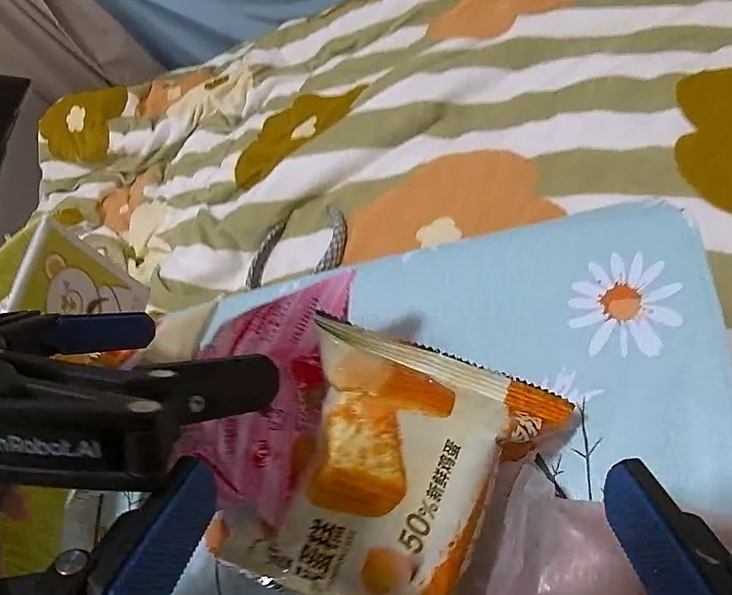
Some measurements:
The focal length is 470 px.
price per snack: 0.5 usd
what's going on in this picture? a robot gripper is reaching over some packaged snacks on a light blue surface, with a striped floral fabric behind them.
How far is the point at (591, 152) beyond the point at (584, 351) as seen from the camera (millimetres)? 266 millimeters
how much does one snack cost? 0.5 usd
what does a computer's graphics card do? it handles the work of drawing images and video for the screen.
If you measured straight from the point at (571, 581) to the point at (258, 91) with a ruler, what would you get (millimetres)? 999 millimeters
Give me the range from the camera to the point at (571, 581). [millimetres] 119 millimeters
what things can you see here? snack packets, a light blue surface, floral striped fabric, gripper parts
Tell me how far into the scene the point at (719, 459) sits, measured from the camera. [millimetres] 130 millimeters
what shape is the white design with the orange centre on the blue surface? a daisy flower
